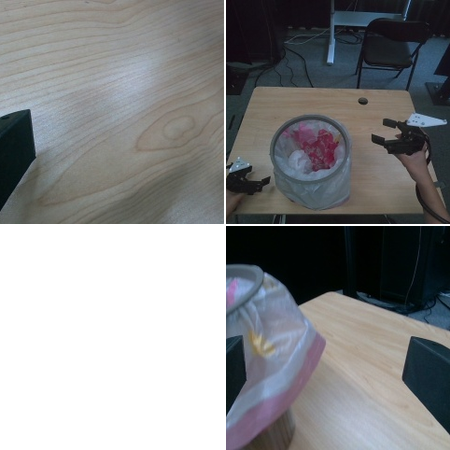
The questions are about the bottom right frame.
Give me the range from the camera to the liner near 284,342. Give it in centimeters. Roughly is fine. Somewhere near 18 centimeters.
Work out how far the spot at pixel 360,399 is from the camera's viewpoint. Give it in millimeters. Estimated at 383 millimeters.
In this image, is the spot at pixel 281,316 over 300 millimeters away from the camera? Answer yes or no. No.
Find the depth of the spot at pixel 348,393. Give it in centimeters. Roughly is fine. About 39 centimeters.
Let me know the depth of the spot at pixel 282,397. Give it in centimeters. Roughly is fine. I'd estimate 18 centimeters.
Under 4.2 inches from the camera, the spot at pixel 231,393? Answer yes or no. Yes.
